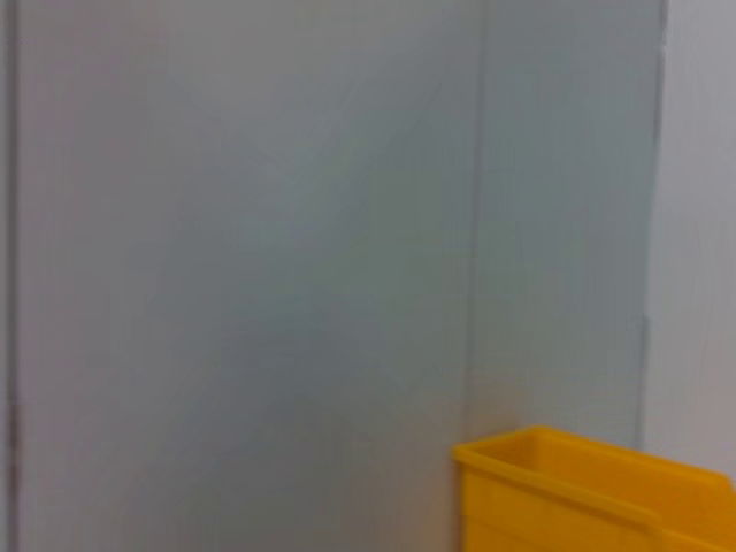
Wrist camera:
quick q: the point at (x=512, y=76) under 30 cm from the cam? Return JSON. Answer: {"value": false}
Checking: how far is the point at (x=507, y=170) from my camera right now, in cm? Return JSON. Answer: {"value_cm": 67}
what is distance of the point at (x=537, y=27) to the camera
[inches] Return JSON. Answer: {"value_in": 27}
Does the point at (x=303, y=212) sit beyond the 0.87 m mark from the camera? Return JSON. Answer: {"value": false}
